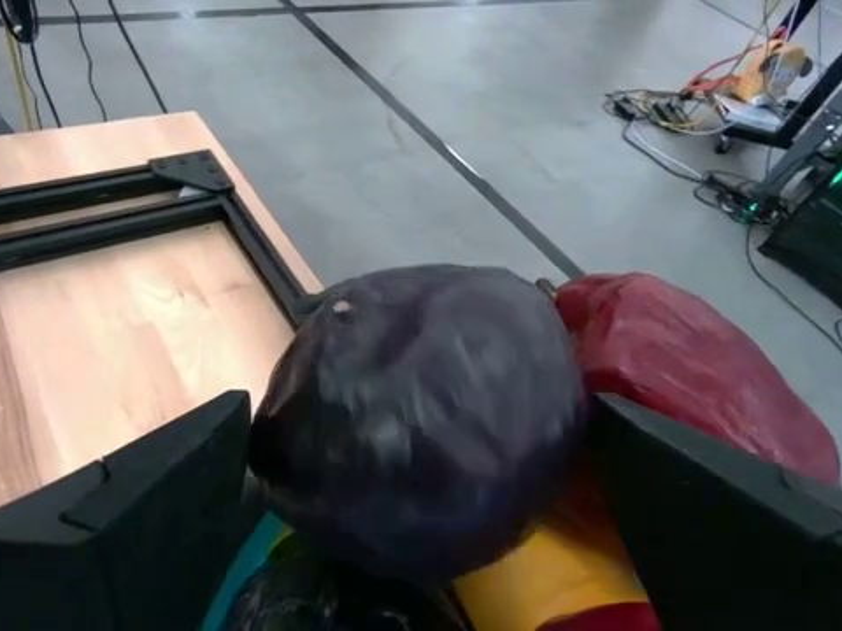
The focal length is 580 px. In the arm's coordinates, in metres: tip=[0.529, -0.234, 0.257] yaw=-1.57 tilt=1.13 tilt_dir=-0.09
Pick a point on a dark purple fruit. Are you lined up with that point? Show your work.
Dark purple fruit: at (420, 412)
Going straight down, the gripper lands at: (425, 418)
Gap right in the image: about -0.007 m
Gap up in the image: about -0.011 m
Image right, in the arm's axes = (cos(yaw), sin(yaw)) = (cos(-1.57), sin(-1.57)) = (0.001, -1.000)
Image up, in the arm's axes = (-sin(yaw), cos(yaw)) = (1.000, 0.001)
Move = gap right * image right + gap up * image up = -0.007 * (0.001, -1.000) + (-0.011) * (1.000, 0.001) = (-0.011, 0.007) m
Target = tip + move = (0.529, -0.234) + (-0.011, 0.007) = (0.518, -0.227) m
Distance to move = sqrt((-0.011)^2 + 0.007^2) = 0.013 m
Lined up (within 0.02 m)? 0.013 < 0.02, so yes
